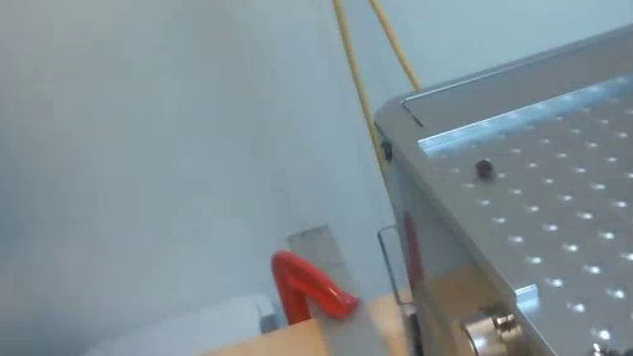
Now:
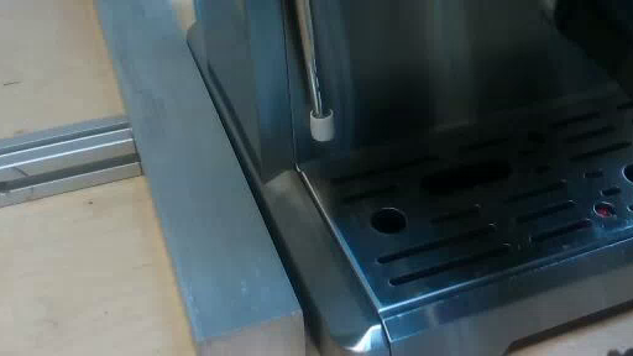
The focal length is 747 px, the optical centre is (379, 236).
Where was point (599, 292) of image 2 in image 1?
out of view
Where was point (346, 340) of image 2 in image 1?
out of view
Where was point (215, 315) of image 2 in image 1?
out of view
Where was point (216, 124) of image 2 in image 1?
out of view
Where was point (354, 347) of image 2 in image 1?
out of view
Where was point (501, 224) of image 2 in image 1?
out of view
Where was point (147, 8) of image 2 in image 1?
out of view
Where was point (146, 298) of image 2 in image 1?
out of view
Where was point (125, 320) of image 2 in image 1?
out of view
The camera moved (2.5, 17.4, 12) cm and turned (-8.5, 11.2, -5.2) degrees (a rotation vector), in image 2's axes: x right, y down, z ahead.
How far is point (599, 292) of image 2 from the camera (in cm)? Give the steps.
Same point in image 1: out of view, so can't triangulate
Depth by eye: about 38.4 cm
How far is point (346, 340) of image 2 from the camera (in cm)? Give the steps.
Same point in image 1: out of view, so can't triangulate
Depth by eye: about 34.3 cm
